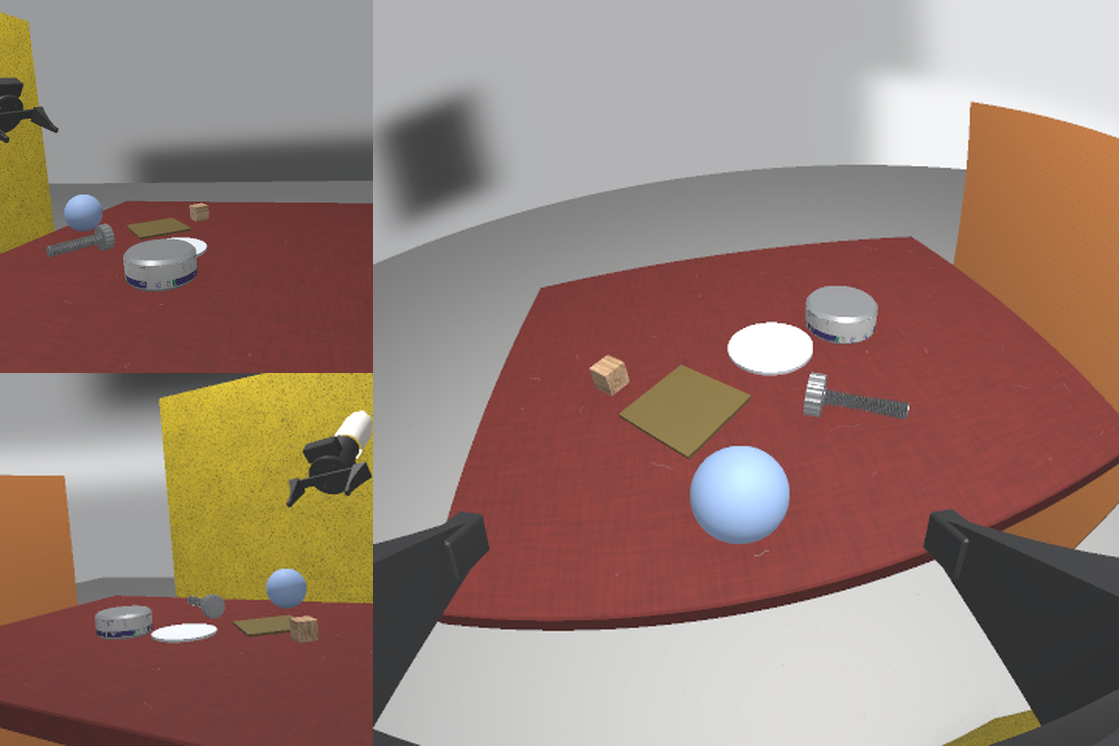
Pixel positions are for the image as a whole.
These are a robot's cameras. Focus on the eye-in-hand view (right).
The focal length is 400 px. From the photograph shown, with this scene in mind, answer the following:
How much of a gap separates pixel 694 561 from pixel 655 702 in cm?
63.9

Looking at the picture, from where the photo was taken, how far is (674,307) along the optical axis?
52.7 cm

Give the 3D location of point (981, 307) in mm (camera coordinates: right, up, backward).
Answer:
(337, 90, -499)

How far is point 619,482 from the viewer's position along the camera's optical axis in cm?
30.8

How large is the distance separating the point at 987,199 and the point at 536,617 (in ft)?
2.930

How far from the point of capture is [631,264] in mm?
2235

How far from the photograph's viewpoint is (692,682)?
629mm

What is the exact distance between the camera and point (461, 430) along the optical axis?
1198mm

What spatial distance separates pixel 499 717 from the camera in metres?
0.506

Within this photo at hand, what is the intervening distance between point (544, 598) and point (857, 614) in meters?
0.735

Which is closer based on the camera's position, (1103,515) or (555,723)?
(1103,515)

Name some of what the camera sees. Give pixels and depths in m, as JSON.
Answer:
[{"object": "can", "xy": [841, 315], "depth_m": 0.427}, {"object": "bolt", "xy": [861, 402], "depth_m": 0.336}, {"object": "coaster", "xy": [769, 349], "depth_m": 0.436}, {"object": "tile", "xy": [685, 409], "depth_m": 0.368}, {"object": "block", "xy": [609, 375], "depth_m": 0.381}, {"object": "ball", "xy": [738, 494], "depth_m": 0.227}]

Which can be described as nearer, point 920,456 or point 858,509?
point 858,509

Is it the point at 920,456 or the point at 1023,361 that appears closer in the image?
the point at 920,456

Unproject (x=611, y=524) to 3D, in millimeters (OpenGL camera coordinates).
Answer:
(-100, -116, -276)

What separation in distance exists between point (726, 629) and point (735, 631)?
2.0 cm

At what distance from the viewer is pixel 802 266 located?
0.612m

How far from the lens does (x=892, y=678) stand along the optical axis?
2.005 ft
